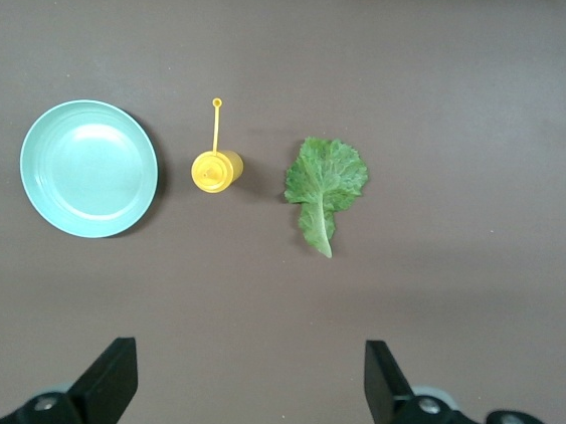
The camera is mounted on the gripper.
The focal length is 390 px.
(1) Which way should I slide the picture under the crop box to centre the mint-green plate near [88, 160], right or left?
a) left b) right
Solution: b) right
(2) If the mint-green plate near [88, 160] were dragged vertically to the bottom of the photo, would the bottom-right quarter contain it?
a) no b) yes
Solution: a) no
